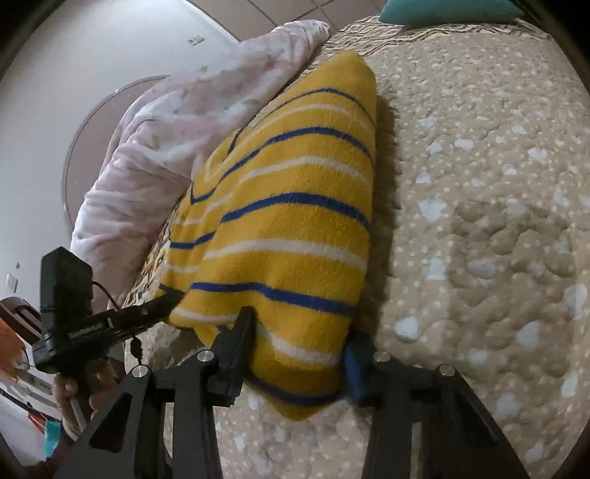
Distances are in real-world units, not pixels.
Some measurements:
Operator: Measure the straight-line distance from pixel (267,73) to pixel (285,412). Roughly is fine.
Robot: Just about 27 in.
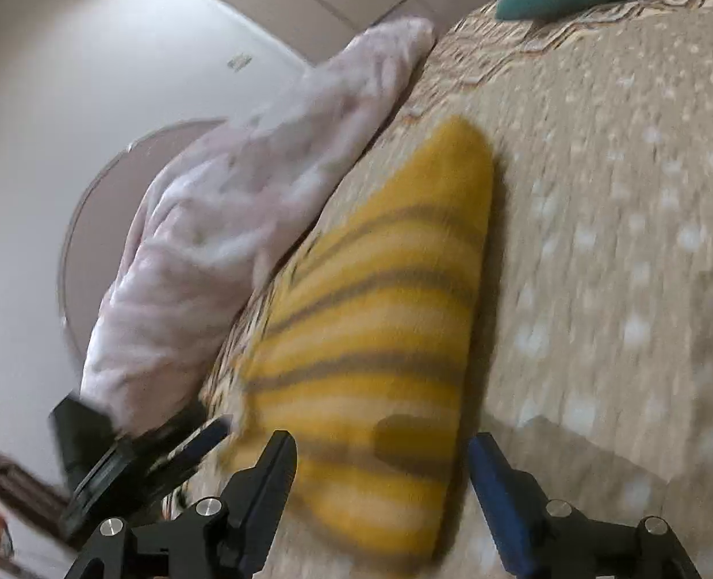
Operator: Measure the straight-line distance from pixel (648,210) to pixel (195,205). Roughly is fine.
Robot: Just about 24 in.
